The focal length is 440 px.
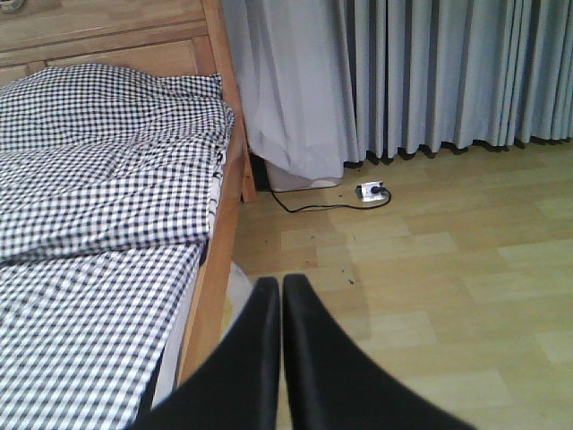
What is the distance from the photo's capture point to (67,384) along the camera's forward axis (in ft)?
2.209

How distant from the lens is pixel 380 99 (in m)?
2.005

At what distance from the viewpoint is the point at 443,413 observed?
6.1 cm

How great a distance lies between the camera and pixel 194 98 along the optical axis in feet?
5.395

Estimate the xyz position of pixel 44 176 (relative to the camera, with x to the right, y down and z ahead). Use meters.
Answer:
(-0.585, -0.052, 1.127)

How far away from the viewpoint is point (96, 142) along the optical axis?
1.337m

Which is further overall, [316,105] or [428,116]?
[428,116]

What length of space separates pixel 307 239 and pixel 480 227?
638 millimetres

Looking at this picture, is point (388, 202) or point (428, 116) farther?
point (428, 116)

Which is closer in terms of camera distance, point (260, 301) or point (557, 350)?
point (260, 301)

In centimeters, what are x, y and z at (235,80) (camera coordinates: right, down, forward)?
(-16.9, -48.3, 184.2)

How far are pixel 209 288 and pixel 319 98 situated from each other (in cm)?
110.3

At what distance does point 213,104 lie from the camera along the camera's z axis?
5.263ft

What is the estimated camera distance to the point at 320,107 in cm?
187.9

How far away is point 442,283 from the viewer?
143.4 cm

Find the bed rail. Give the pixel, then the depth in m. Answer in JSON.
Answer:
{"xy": [209, 287], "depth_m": 1.021}

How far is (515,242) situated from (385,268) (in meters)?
0.465

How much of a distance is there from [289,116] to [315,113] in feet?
0.379
